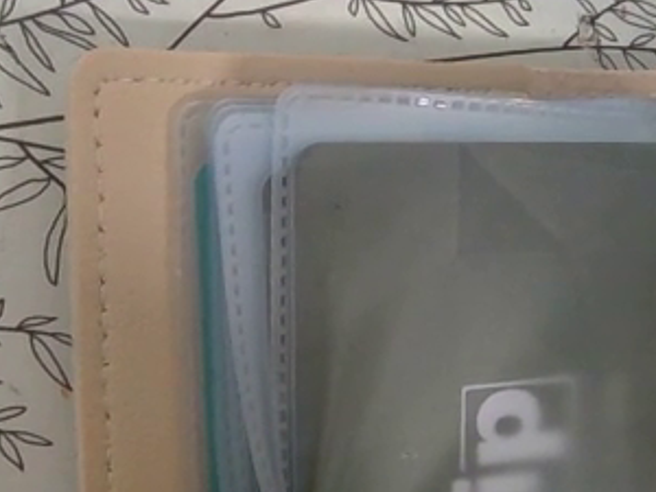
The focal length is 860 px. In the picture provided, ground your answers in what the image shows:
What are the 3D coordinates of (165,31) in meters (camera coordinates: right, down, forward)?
(-0.020, -0.026, 0.102)

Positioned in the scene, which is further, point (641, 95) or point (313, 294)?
point (641, 95)

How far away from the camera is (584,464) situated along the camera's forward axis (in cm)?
10.7

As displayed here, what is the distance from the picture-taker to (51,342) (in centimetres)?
9.8

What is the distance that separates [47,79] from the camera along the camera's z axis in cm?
9.7

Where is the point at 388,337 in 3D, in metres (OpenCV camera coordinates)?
(0.007, 0.011, 0.100)

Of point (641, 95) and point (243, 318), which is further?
point (641, 95)

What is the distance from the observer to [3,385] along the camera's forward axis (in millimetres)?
96

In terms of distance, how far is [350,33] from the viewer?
0.110 metres

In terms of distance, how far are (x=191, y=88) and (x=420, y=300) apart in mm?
37

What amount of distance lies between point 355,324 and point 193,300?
0.019 m

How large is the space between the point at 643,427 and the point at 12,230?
0.081 m

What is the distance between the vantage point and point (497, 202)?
10.3 centimetres

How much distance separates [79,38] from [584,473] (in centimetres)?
8.0

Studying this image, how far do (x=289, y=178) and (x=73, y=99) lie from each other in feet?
0.089

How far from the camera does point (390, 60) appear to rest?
112 mm

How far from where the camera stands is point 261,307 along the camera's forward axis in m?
0.095

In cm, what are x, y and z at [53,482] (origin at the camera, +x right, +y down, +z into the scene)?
(-3.2, 2.8, 9.8)

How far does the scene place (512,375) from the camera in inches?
4.12

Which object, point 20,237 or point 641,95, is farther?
point 641,95

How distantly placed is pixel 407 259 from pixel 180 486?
0.037 metres
